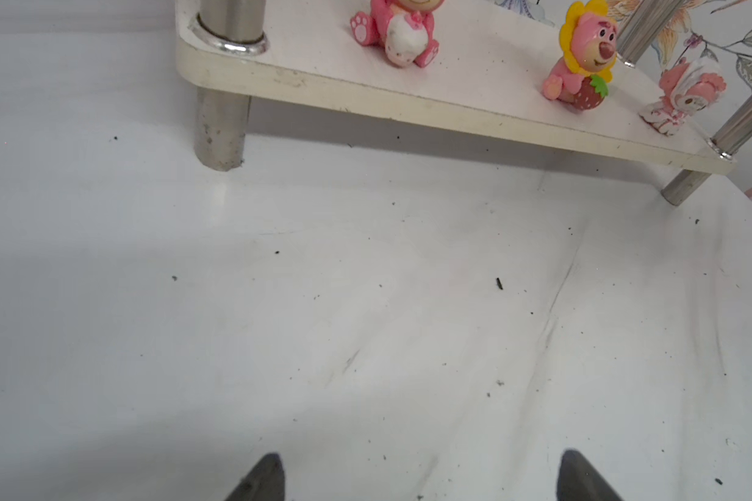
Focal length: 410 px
Would you say the pink-and-white toy at (691, 84) is wider than 0.03 meters?

yes

